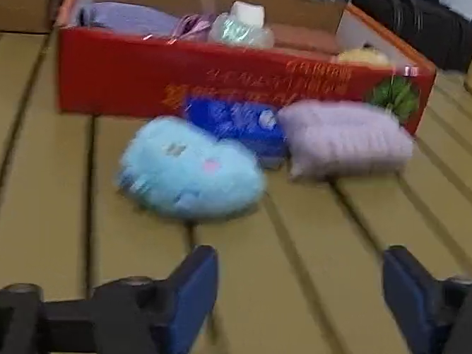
- Taking x to grow rightward, would the offset dx = x_centre - x_object for the red cardboard box at pixel column 107, row 72 be positive or negative?
= positive
- Someone directly behind the camera, looking where it looks, wants to face the red cardboard box at pixel column 107, row 72. Should they turn right or left?
= left
